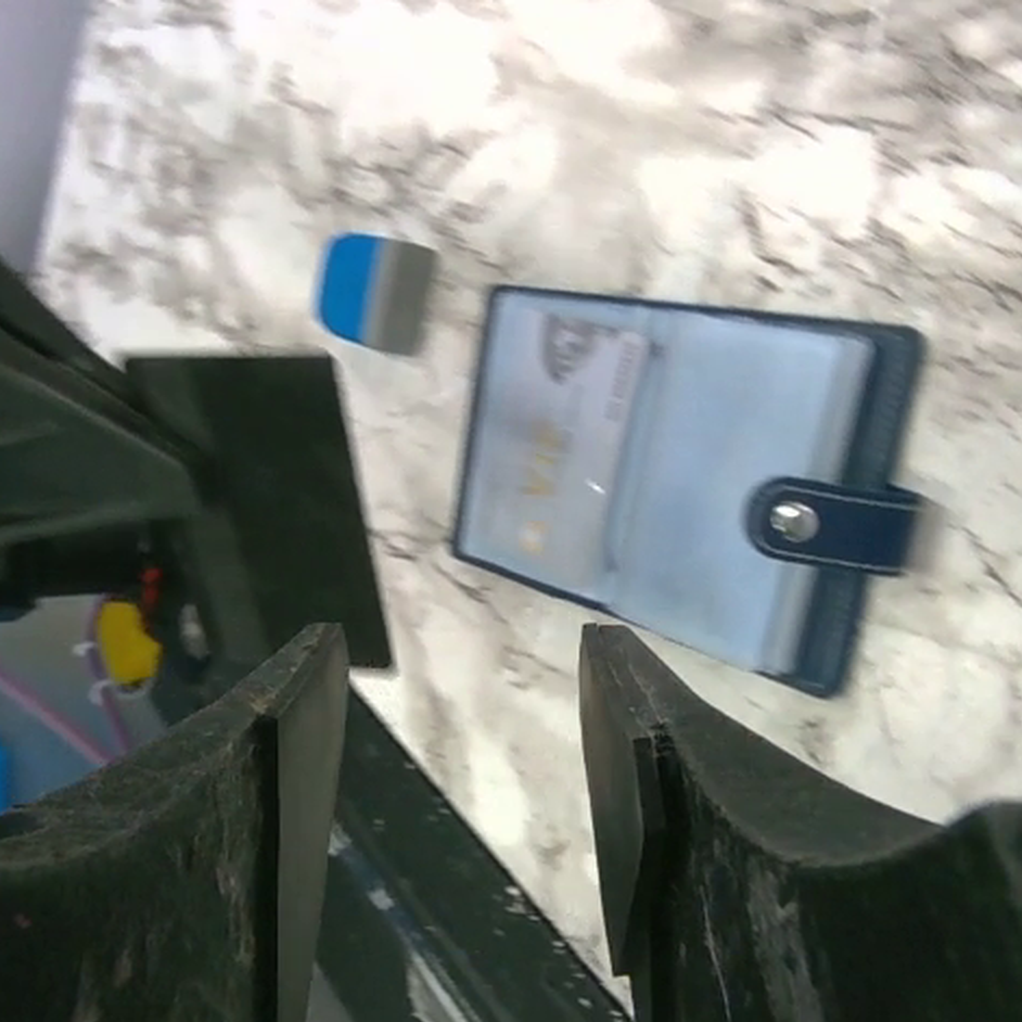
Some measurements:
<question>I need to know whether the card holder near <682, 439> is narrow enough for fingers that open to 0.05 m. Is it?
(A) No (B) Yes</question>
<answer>(A) No</answer>
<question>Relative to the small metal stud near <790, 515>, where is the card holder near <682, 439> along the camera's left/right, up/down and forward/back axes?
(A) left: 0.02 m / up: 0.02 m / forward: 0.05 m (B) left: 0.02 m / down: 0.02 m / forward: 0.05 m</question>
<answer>(A) left: 0.02 m / up: 0.02 m / forward: 0.05 m</answer>
